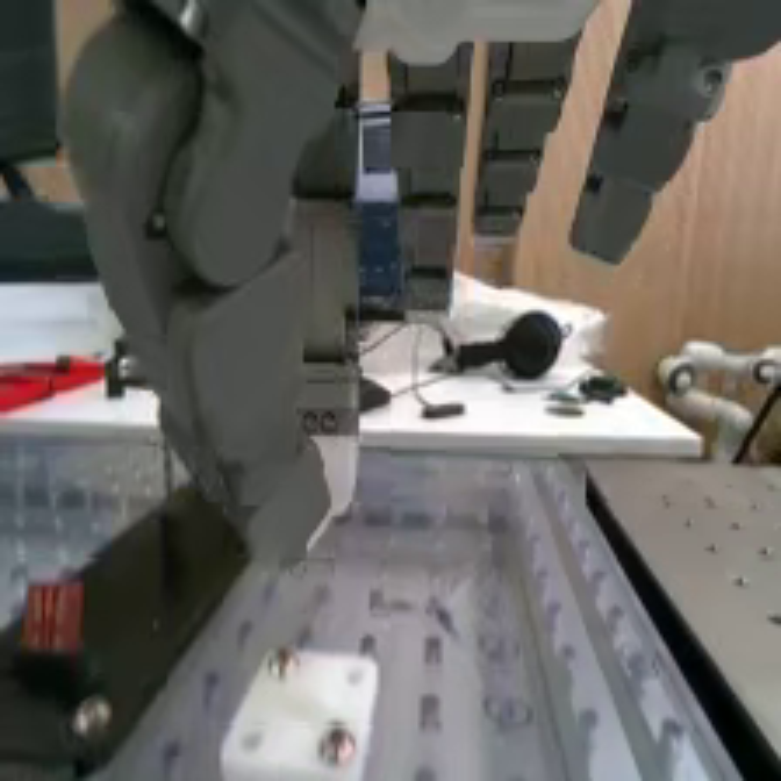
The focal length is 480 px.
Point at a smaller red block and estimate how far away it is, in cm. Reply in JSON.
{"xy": [54, 618], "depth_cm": 15.4}
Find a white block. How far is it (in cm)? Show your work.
Pixel: (291, 740)
Opposite edges: (238, 714), (374, 714)
Apparent size = 374 - 238 = 136 px
Physical size ~ 4.0 cm
Distance from the camera = focal length * physical size / apparent size = 480 * 4.0 / 136 = 14.1 cm
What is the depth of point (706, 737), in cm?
14.2
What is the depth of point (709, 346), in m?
2.242
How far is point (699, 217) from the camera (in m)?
2.306
